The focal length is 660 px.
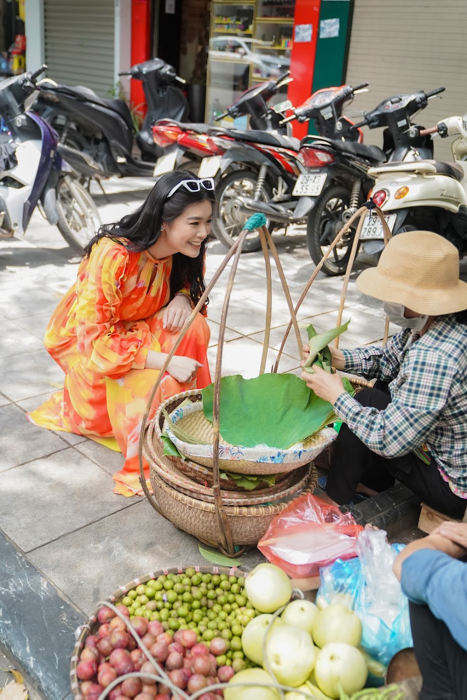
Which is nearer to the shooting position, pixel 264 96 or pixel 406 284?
pixel 406 284

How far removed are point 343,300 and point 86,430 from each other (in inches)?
47.8

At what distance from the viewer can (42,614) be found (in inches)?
75.1

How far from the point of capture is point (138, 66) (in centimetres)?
720

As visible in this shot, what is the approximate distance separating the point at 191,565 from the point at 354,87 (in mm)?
4445

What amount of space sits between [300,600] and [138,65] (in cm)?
665

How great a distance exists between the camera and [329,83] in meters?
7.49

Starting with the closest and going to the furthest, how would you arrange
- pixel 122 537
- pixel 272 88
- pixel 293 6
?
pixel 122 537 → pixel 272 88 → pixel 293 6

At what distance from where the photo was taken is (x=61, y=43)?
10.8 metres

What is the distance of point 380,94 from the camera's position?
7227mm

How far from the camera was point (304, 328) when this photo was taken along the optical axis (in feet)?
14.1

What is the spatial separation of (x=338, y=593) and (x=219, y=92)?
8448 mm

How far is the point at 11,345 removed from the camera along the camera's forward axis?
371 centimetres

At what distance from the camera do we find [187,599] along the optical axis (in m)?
1.81

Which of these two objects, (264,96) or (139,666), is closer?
(139,666)

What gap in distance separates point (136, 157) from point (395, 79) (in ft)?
10.6

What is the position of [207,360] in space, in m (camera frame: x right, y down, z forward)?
(-0.11, 0.05, 2.85)

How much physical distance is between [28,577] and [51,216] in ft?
11.0

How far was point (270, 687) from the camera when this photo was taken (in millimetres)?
1523

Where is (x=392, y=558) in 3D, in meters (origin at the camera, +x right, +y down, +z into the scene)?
(0.45, 0.59, 1.87)

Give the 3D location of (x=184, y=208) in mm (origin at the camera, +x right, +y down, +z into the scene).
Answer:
(-182, -520, 2432)

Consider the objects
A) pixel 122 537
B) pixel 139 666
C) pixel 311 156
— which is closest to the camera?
pixel 139 666

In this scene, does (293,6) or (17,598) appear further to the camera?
(293,6)
